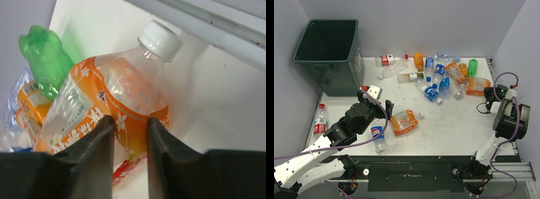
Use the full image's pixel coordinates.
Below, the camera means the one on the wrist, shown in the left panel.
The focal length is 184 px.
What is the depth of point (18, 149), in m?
0.392
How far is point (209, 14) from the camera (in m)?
0.172
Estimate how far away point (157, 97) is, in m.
0.142
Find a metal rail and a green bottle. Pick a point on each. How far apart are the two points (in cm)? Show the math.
Metal rail: pixel (253, 37), depth ≈ 14.6 cm
Green bottle: pixel (44, 58), depth ≈ 25.9 cm
Gap across the image ≈ 22.5 cm
Depth gap = 25.9 − 14.6 = 11.3 cm
Total distance = √(gap across the image² + depth gap²) = √(22.5² + 11.3²) = 25.2 cm
